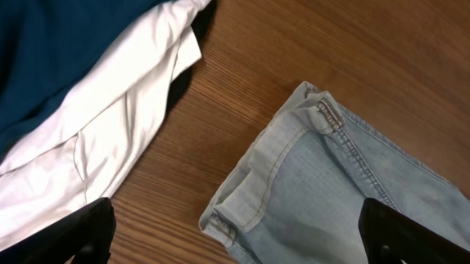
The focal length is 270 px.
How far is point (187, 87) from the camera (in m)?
0.259
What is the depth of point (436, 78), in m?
0.340
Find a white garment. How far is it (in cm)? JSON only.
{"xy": [65, 167], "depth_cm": 20.7}
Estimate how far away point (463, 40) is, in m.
0.352
